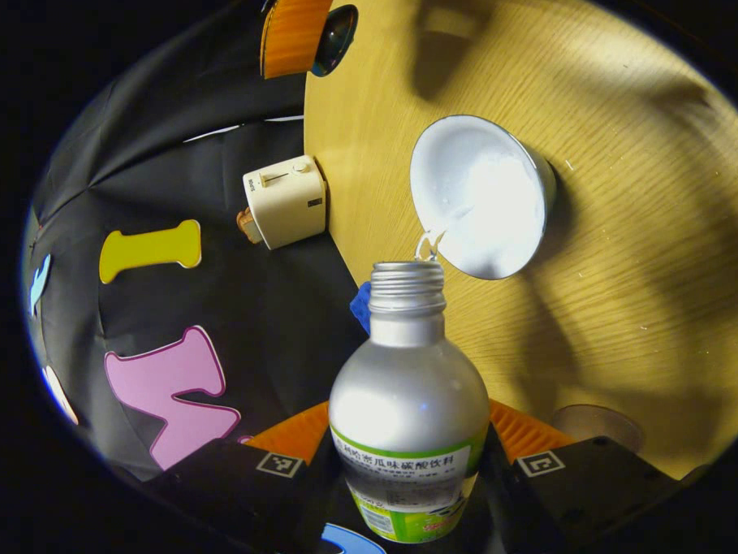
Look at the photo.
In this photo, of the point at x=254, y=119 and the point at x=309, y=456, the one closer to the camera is the point at x=309, y=456.
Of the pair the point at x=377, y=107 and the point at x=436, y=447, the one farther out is the point at x=377, y=107.
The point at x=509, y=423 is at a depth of 3.4 inches.
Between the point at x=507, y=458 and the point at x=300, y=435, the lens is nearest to the point at x=507, y=458.
